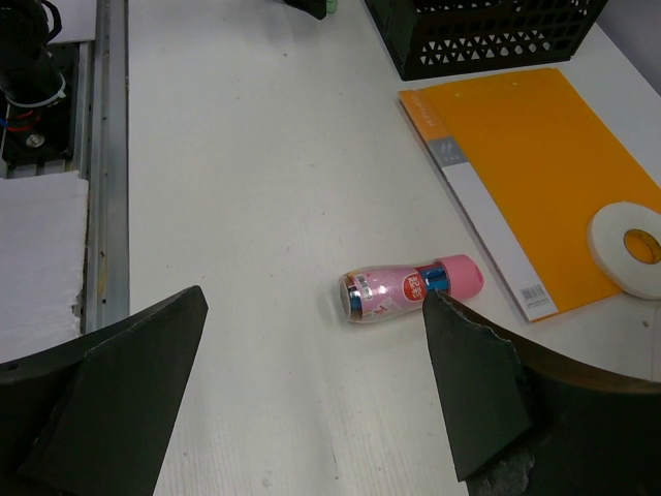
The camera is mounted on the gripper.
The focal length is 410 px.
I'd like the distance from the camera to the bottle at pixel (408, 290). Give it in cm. The depth is 35.2 cm.
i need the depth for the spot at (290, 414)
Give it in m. The depth is 0.336 m.
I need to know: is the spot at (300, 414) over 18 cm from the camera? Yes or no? Yes.
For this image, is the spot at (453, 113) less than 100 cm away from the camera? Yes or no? Yes.
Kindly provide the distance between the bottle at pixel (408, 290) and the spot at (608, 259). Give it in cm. About 22.2 cm, straight-line.
